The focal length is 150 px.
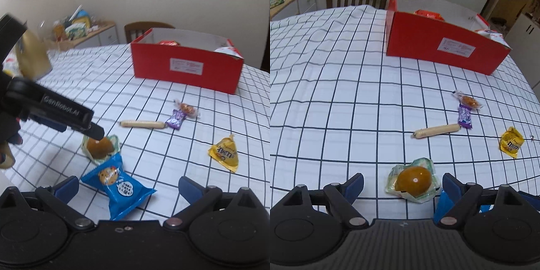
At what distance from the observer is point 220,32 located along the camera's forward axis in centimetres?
85.9

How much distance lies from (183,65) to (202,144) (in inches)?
7.88

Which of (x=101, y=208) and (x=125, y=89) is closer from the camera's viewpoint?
(x=101, y=208)

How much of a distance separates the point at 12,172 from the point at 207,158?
1.254ft

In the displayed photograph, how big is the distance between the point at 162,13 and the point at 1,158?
50.98 inches

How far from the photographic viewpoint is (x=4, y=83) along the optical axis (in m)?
0.09

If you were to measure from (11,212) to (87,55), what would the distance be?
2.302 ft

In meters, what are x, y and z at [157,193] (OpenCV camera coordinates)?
(0.031, 0.082, 0.206)

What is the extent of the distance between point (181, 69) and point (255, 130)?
0.22 metres

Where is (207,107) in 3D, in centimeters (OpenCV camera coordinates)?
(15.9, -6.1, 31.1)

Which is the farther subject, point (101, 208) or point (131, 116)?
point (131, 116)

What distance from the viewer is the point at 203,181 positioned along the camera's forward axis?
0.21 metres

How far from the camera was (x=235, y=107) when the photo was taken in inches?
12.05

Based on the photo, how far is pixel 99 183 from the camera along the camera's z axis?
20.2 centimetres

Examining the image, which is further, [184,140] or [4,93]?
[184,140]

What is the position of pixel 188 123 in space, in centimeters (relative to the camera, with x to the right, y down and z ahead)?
(10.4, -2.4, 28.7)

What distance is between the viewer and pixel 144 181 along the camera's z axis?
0.722ft

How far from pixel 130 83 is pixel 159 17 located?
971mm

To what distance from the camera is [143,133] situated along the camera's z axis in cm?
28.2

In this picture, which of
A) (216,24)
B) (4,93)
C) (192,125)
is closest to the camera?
(4,93)

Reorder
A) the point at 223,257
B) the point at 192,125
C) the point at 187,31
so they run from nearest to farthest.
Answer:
the point at 223,257 < the point at 192,125 < the point at 187,31

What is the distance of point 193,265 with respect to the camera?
3.2 centimetres

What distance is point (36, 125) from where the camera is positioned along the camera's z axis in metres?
0.33
